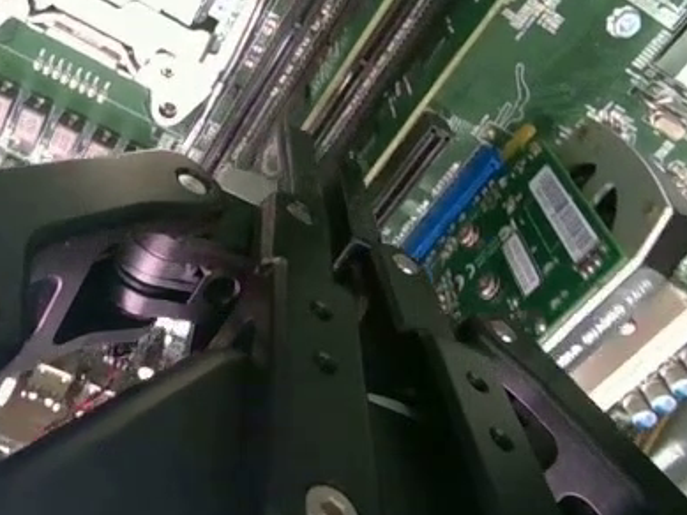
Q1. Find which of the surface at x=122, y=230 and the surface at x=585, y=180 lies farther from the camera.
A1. The surface at x=585, y=180

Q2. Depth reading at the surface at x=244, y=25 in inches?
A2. Approx. 7.1 inches

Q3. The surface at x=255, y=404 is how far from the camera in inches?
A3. Approx. 3.1 inches

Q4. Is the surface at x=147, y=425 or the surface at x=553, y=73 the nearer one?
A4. The surface at x=147, y=425

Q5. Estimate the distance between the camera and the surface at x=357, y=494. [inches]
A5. Approx. 2.8 inches

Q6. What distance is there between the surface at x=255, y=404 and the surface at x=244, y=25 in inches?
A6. Approx. 5.0 inches

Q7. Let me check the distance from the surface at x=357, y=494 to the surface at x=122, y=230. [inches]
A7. Approx. 2.0 inches

